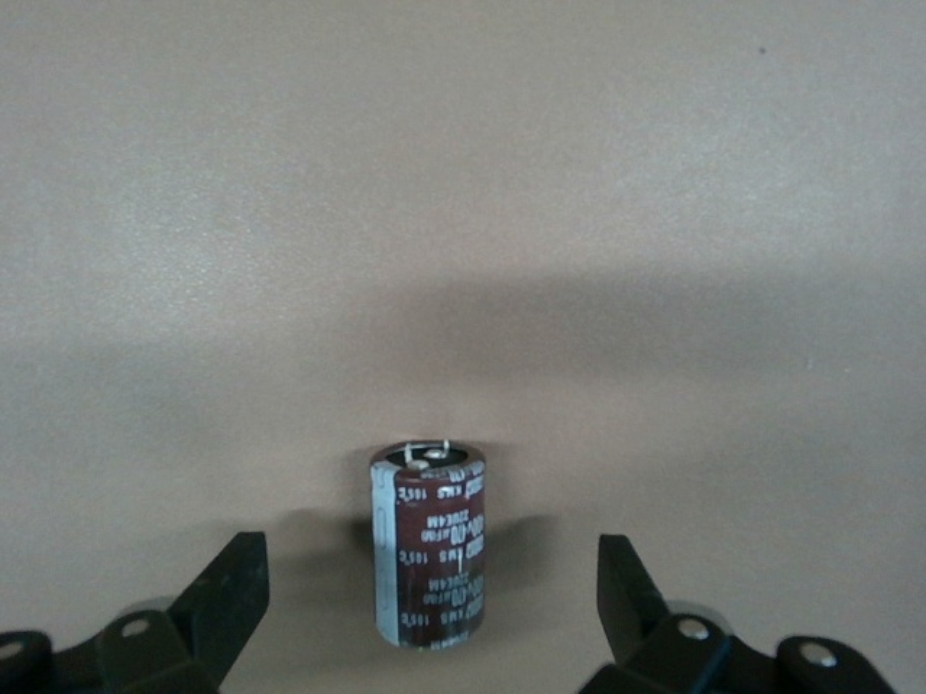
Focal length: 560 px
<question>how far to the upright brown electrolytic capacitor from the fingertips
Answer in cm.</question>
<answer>Approx. 3.3 centimeters.</answer>
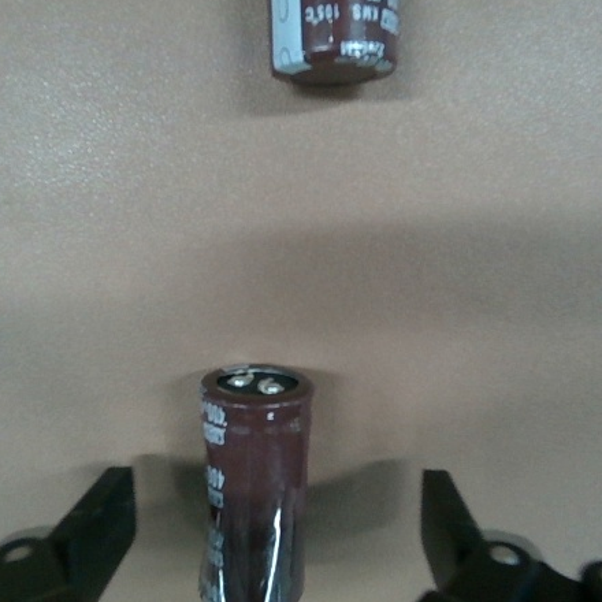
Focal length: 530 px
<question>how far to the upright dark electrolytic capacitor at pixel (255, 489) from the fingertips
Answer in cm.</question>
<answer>Approx. 3.8 centimeters.</answer>
